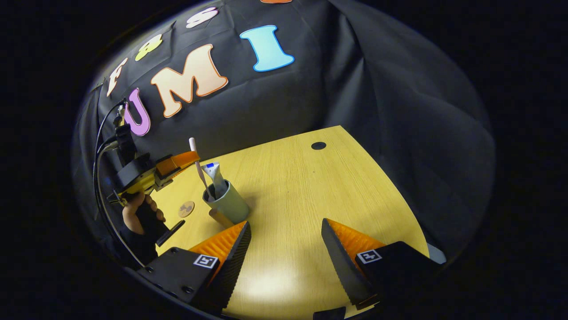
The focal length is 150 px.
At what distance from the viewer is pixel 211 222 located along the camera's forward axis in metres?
0.338

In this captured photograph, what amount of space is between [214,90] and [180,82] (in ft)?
0.632

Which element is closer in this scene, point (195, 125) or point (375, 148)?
point (195, 125)

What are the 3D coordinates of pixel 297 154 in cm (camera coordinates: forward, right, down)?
(50.1, 4.3, -3.7)

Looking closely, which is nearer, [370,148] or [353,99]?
[353,99]

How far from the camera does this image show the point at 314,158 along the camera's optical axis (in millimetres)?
445

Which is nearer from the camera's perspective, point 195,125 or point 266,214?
point 266,214

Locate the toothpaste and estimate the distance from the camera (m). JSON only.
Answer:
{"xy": [213, 175], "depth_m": 0.282}

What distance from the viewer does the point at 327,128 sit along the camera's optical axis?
0.610 metres

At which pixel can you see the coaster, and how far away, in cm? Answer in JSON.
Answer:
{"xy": [187, 208], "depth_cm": 40.7}

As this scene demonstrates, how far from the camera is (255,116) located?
577 mm

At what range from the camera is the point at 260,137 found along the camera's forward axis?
64.4 centimetres

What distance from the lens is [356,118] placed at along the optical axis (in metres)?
0.590

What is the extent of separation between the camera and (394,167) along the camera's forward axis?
57.1 cm

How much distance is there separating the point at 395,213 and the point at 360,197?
0.093 metres

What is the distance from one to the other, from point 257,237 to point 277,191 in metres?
0.150

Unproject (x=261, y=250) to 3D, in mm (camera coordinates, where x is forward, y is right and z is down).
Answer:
(239, -48, 200)

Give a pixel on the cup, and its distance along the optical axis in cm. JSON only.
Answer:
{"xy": [227, 202], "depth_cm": 27.6}

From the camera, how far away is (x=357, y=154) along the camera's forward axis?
0.395m

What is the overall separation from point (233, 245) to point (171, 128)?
757 millimetres

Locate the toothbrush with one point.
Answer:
(198, 166)
